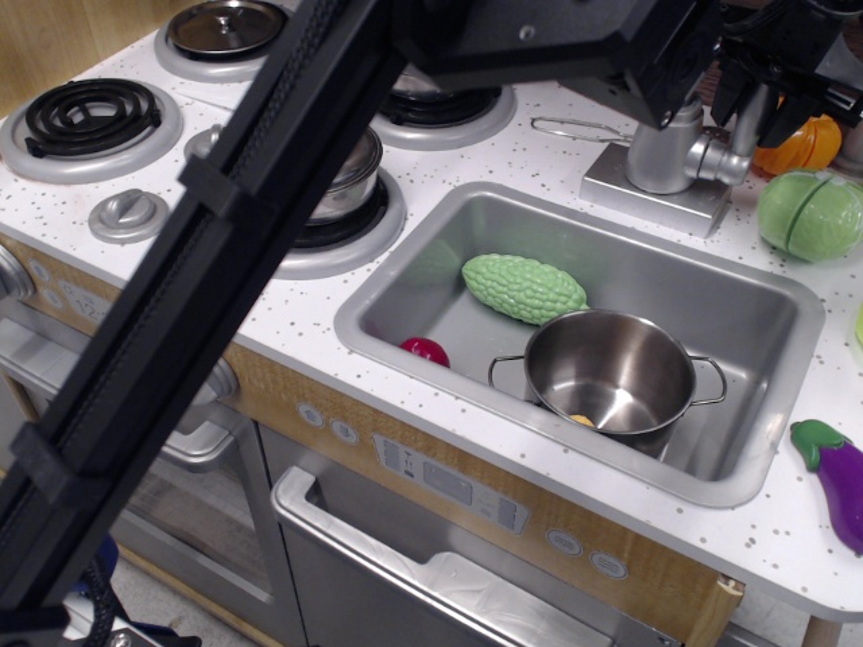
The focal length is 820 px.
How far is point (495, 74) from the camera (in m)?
0.18
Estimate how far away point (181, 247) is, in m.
0.18
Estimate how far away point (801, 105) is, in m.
0.47
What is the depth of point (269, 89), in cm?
18.3
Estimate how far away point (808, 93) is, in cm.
46.1
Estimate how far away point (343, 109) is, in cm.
18.4
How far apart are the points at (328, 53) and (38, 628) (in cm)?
15.0
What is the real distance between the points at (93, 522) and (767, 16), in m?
0.44
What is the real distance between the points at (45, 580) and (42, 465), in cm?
2.8
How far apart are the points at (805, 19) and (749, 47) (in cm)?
4.3
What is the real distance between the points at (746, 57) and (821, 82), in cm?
4.3
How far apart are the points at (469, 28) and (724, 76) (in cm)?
34.5
